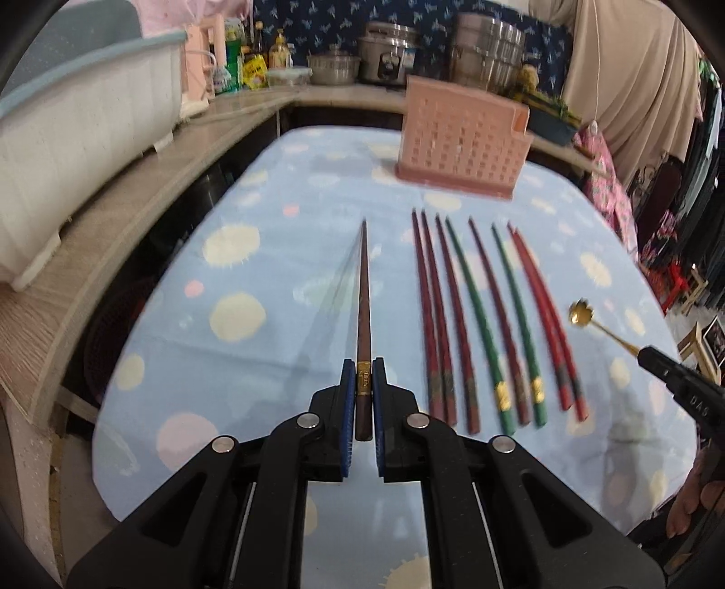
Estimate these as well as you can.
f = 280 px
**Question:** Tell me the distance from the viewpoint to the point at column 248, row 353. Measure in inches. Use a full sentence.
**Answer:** Seen from the camera, the point at column 248, row 353 lies at a depth of 7.4 inches.

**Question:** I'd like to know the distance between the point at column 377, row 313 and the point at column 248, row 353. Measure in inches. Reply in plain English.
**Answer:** Straight-line distance, the point at column 377, row 313 to the point at column 248, row 353: 4.1 inches.

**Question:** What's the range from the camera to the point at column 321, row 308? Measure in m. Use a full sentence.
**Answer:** The point at column 321, row 308 appears at a camera distance of 0.219 metres.

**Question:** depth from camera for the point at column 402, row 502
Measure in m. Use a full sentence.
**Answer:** Relative to the camera, the point at column 402, row 502 sits at a depth of 0.131 metres.

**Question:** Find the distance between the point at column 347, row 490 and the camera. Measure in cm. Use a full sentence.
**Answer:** The point at column 347, row 490 lies at roughly 13.5 centimetres from the camera.

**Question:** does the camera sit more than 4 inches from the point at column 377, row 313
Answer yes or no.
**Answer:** Yes.

